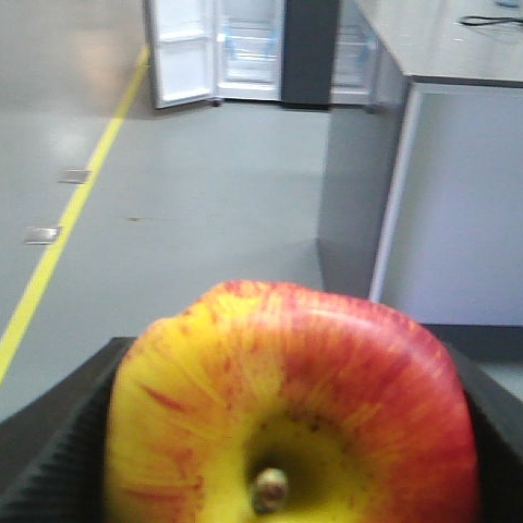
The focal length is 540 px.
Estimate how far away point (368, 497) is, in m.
0.086
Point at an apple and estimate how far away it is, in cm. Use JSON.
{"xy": [280, 402], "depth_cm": 8.7}
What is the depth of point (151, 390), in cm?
8.6
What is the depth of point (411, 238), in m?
1.540
